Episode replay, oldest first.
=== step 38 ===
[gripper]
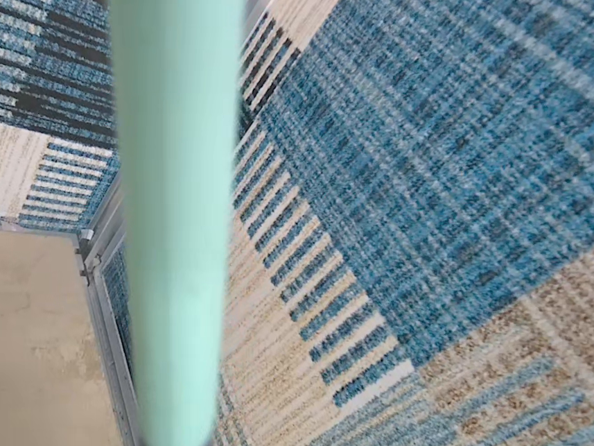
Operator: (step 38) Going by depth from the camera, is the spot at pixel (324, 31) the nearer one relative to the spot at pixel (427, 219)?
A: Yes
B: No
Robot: B: No
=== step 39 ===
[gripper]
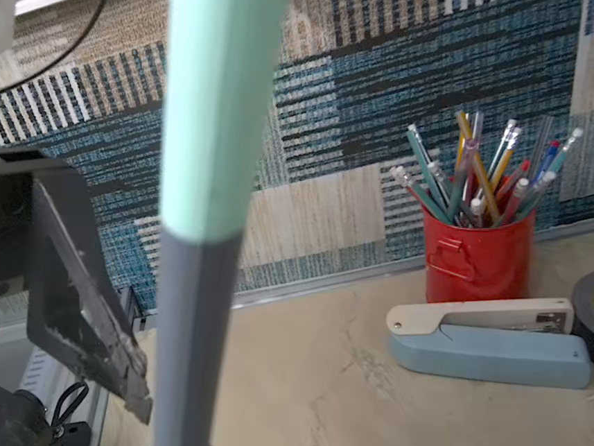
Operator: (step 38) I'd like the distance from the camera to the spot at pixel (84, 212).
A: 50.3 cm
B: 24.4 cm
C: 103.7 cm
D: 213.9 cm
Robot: A: 50.3 cm
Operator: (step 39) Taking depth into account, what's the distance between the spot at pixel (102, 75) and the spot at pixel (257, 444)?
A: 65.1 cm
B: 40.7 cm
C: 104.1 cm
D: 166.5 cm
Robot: B: 40.7 cm
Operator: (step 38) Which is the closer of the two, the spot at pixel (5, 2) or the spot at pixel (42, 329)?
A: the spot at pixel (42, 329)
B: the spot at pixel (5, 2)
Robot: B: the spot at pixel (5, 2)
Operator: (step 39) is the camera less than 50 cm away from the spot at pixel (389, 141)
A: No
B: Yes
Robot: A: No
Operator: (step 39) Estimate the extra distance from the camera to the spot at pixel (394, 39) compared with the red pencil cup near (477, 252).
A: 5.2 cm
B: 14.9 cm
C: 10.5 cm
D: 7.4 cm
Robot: D: 7.4 cm
